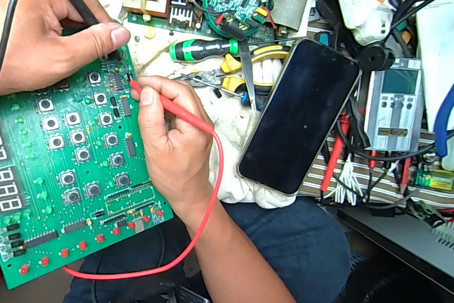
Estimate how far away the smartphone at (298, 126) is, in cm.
28.6
